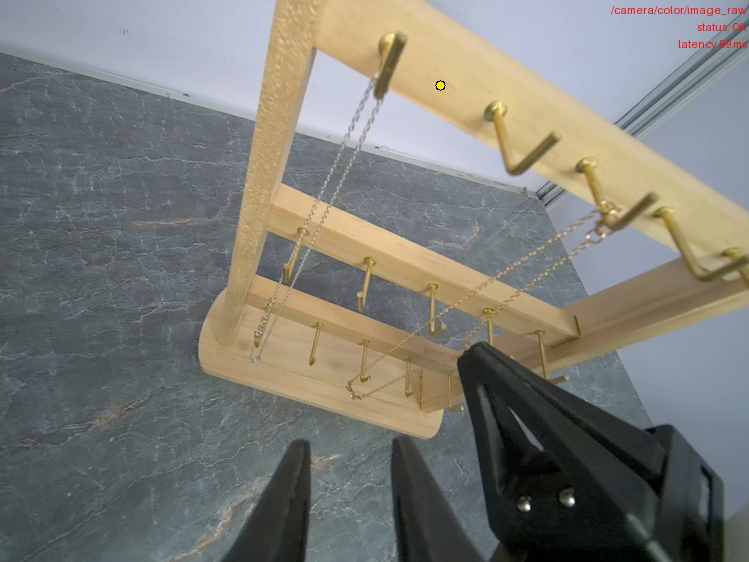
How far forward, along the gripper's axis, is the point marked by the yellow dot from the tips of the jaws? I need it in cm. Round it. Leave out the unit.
5

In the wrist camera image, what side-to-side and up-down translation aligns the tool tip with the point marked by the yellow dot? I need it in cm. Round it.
3 right, then 9 up

